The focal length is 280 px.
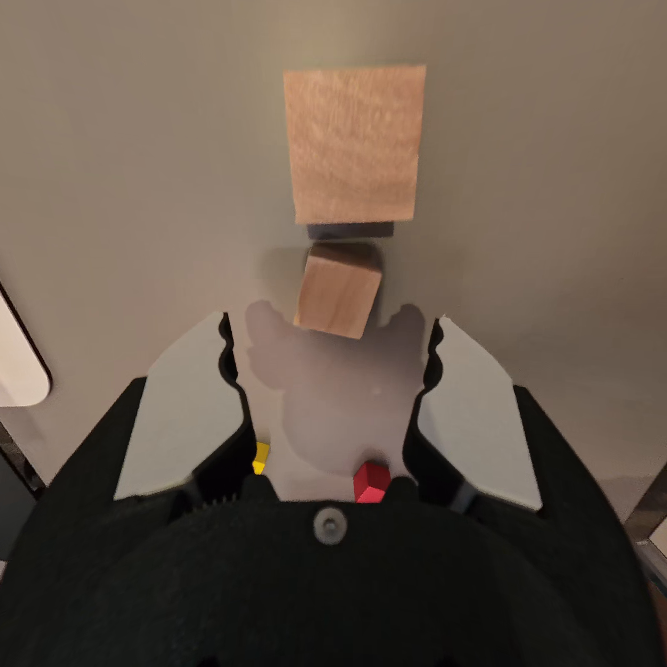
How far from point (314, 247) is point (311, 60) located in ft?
0.28

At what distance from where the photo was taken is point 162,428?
0.07 m

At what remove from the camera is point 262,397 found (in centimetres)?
22.2

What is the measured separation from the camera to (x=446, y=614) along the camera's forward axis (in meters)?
0.04

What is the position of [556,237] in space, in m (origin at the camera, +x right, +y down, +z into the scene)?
(0.137, -0.059, 0.171)

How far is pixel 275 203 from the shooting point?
16.2 centimetres

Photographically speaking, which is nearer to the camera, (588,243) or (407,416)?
(588,243)

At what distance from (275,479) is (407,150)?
10.77 inches

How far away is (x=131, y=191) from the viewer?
158mm

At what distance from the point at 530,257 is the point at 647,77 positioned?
92 mm

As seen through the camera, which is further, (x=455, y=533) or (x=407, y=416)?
(x=407, y=416)

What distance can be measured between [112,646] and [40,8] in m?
0.23

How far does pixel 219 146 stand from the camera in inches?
5.87

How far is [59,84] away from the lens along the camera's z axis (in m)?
0.14

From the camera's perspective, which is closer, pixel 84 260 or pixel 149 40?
pixel 149 40

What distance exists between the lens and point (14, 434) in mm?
236

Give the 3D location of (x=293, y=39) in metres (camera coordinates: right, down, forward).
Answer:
(-0.019, -0.138, 0.131)
